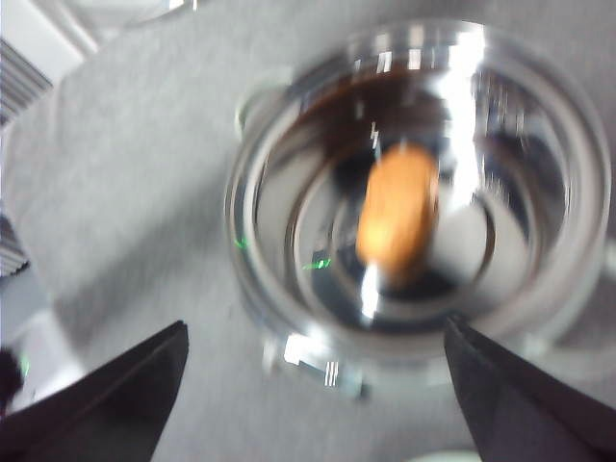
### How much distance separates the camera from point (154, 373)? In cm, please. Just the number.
10.1

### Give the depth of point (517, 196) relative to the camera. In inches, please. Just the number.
12.9

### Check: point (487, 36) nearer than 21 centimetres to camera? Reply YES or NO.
NO

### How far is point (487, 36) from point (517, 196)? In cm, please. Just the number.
11.7

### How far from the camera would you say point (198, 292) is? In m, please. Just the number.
0.437

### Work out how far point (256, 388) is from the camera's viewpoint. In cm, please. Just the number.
38.2

